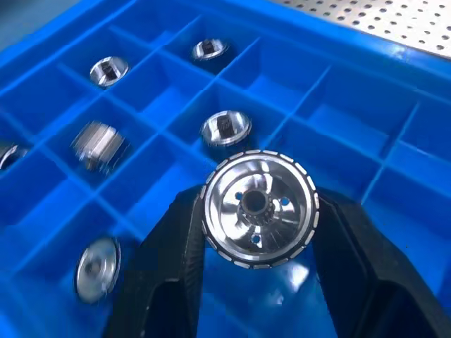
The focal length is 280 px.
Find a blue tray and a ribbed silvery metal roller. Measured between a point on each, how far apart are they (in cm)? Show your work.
Blue tray: at (347, 121), depth ≈ 18.1 cm
Ribbed silvery metal roller: at (258, 196), depth ≈ 9.3 cm
Difference in the image plane ≈ 8.0 cm
Depth difference = 18.1 - 9.3 = 8.8 cm
Distance = sqrt(difference in the image plane^2 + depth difference^2) = sqrt(8.0^2 + 8.8^2) = 11.9 cm
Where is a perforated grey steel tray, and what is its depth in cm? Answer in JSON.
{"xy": [418, 24], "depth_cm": 26.6}
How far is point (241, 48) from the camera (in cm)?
20.3
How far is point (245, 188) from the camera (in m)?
0.097
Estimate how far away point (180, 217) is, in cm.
8.2
